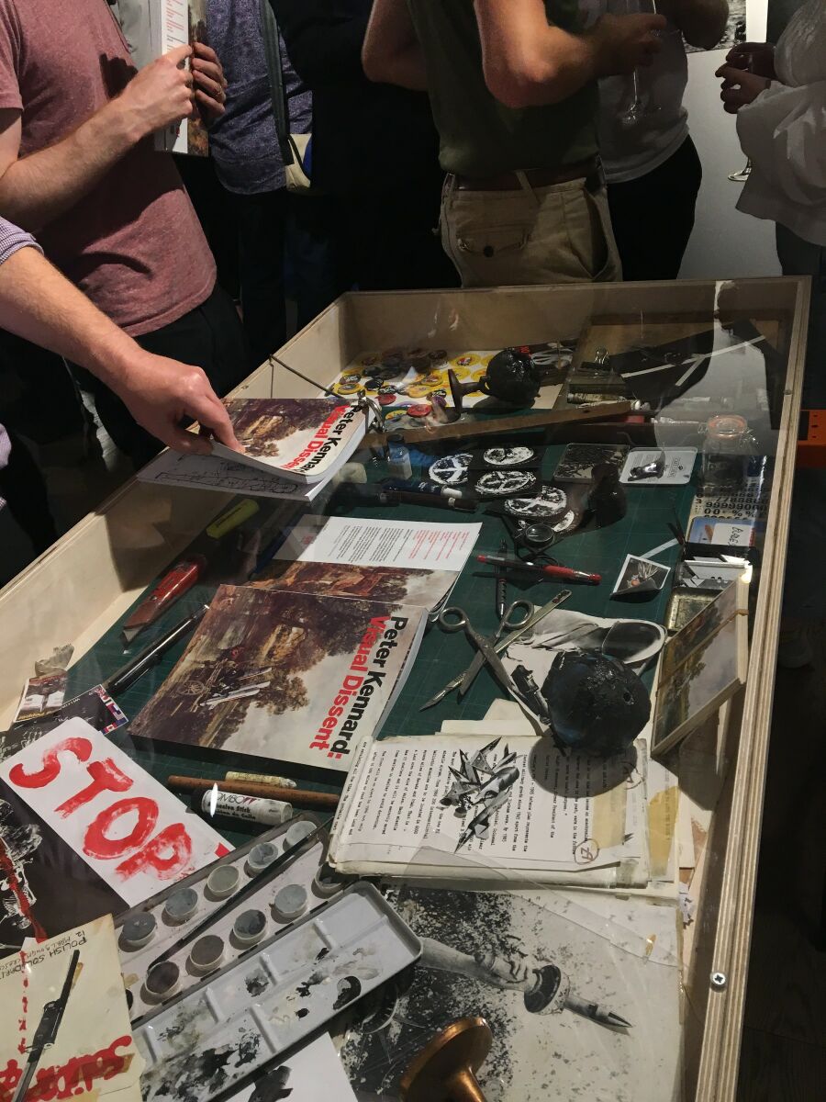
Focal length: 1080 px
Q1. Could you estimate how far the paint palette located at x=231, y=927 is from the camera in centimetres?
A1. 71.3

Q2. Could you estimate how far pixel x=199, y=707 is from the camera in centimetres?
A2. 90.5

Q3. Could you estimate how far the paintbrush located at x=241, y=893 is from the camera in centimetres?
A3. 73.4

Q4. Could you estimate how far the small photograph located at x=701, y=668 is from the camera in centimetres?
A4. 80.5

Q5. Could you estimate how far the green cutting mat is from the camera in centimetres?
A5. 93.8

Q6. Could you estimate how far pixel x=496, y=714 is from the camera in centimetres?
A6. 84.4

